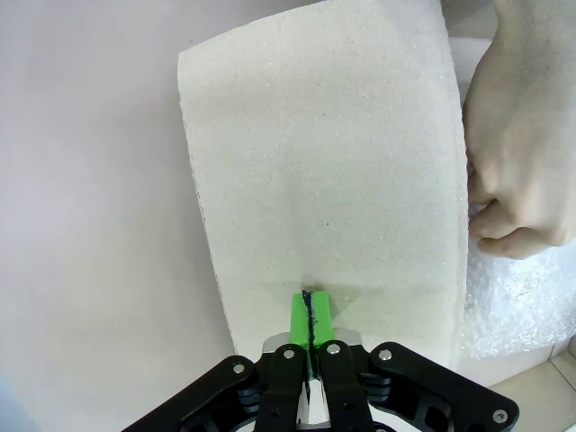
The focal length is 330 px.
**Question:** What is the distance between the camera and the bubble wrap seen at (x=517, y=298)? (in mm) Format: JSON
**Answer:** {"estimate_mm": 245}

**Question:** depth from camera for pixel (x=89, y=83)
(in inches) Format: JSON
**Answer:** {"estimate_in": 7.6}

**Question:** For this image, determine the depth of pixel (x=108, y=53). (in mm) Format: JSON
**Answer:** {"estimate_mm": 188}

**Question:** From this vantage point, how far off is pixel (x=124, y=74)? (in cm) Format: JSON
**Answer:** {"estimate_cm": 19.3}

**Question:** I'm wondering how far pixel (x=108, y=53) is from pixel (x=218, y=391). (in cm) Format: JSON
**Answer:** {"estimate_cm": 22.5}

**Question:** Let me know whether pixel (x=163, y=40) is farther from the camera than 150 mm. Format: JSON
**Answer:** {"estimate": true}

